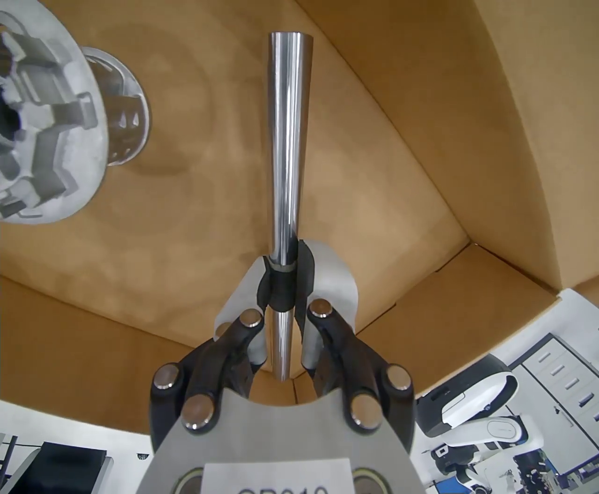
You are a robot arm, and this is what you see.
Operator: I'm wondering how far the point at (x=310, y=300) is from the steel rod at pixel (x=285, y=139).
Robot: 6.4 centimeters
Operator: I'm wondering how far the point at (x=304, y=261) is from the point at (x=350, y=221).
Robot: 5.0 centimeters
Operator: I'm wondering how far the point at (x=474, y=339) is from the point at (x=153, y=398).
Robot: 17.6 centimeters
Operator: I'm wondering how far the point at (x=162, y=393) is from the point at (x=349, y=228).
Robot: 12.1 centimeters
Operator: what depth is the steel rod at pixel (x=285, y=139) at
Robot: 8.3 centimeters
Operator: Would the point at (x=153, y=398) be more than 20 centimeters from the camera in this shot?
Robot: No
